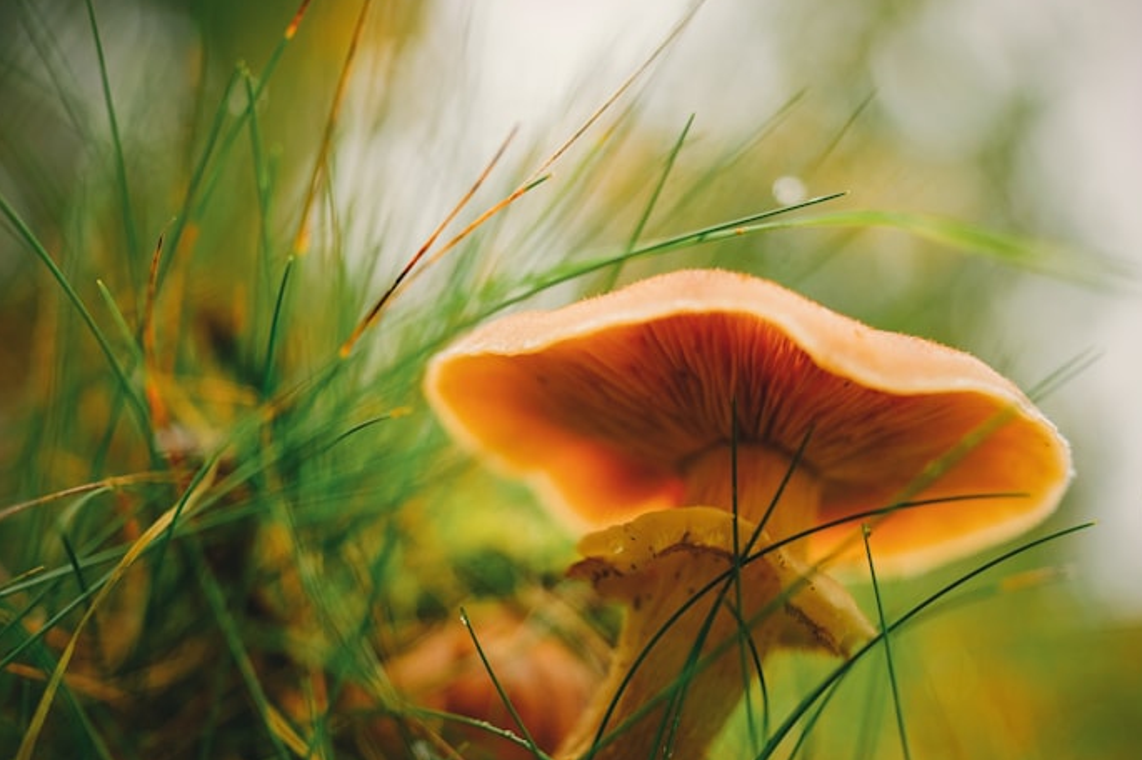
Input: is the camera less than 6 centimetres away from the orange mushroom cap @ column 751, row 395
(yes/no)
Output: no
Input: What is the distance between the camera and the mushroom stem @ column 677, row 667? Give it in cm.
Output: 9.3 centimetres
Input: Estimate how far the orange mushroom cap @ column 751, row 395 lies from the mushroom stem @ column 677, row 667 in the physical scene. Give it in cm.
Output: 2.8 centimetres
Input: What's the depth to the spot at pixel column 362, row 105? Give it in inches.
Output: 4.6 inches
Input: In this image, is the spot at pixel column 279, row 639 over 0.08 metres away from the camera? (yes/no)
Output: yes
